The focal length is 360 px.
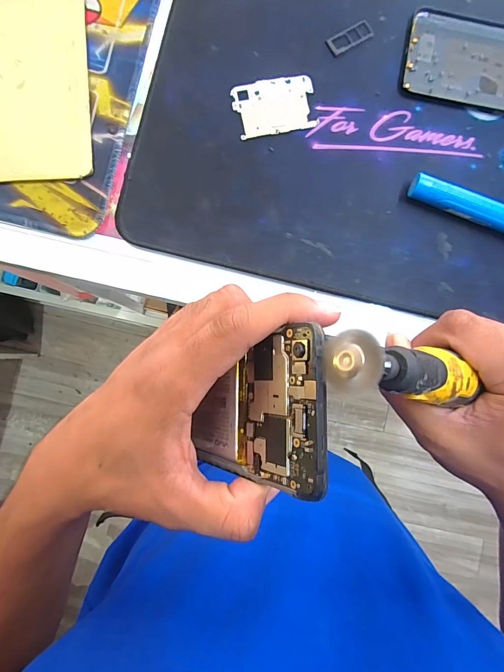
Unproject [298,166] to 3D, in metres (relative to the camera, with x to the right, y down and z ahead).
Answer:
(0.037, -0.137, 0.289)

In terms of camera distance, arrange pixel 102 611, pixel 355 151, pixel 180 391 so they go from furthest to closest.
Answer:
pixel 355 151
pixel 102 611
pixel 180 391

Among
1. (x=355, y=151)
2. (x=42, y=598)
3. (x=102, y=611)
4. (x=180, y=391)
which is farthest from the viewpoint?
(x=355, y=151)

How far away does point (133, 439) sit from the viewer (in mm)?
166

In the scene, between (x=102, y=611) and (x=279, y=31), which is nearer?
(x=102, y=611)

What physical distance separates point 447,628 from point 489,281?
23.6 cm

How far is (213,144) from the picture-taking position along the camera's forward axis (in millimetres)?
286

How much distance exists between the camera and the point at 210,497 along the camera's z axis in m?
0.161

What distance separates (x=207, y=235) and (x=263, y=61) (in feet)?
0.499

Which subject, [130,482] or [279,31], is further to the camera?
[279,31]

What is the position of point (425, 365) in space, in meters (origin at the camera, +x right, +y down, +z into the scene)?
(0.074, 0.013, 0.153)

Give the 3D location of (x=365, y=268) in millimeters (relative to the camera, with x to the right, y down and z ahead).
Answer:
(90, -53, 286)

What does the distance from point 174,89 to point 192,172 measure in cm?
7.1

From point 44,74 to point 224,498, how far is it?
1.104 feet

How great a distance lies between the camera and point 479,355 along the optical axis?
0.176m

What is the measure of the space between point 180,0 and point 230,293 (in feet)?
0.929

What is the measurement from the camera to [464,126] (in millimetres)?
297

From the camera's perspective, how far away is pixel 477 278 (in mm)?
287

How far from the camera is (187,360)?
0.161 meters

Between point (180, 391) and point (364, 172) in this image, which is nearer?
point (180, 391)

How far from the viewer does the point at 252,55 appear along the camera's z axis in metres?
0.295

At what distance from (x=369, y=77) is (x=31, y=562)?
0.422 meters

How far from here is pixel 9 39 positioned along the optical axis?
280 mm
